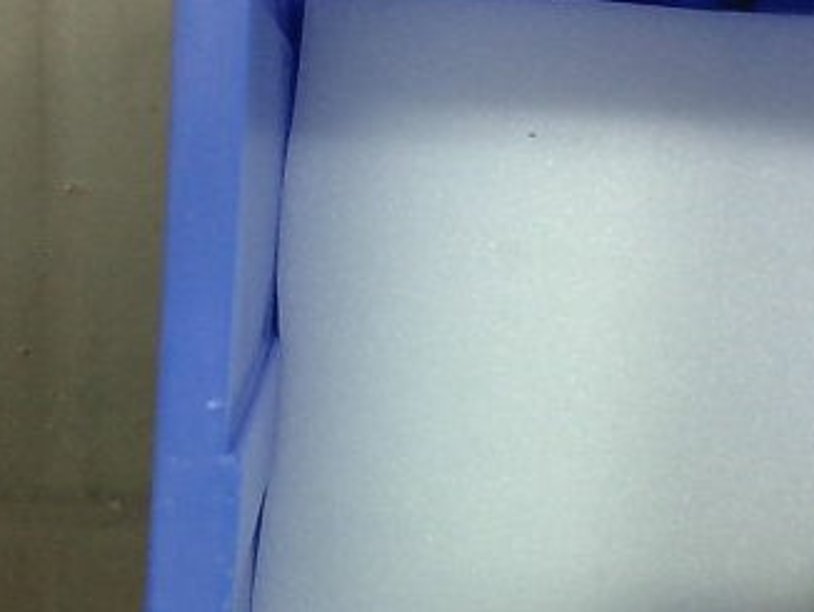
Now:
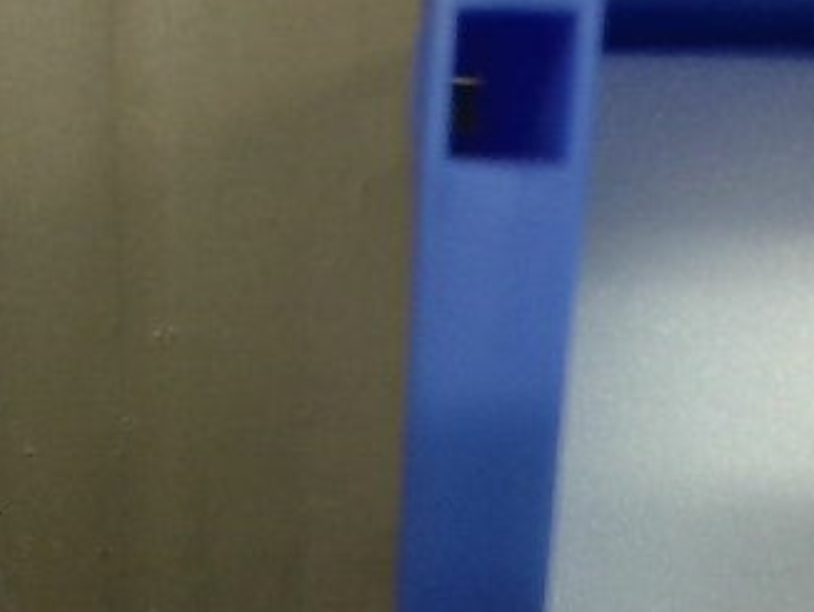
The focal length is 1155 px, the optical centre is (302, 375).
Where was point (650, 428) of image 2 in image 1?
[403, 248]
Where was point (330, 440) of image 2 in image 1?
hidden
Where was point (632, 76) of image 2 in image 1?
[390, 5]
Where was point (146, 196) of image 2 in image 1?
[62, 86]
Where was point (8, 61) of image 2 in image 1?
out of view
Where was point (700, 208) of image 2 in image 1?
[433, 95]
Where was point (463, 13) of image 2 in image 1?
out of view
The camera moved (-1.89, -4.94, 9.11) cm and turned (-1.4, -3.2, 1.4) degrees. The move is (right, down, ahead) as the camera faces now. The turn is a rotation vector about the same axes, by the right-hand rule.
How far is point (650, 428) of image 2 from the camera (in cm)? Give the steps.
Same point in image 1: (403, 248)
Lens distortion: small
With the camera's turn undone = (403, 248) rotated by (1.4, 3.2, -1.4) degrees = (465, 215)
Disparity in y = 215 − 428 = -213 px
Pixels from centre = 215 − 375 = -160 px
Depth = (focal length × move down − pixels from centre × move ahead) ÷ disparity = (1155 × (-4.94) − (-160) × 9.11) ÷ (-213) = (-5705.7 − (-1457.6)) ÷ (-213) = -4248.1 ÷ (-213) = 19.9 cm
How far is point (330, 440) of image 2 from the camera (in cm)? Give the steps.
Same point in image 1: hidden, so can't triangulate
Depth ≈ 22.7 cm
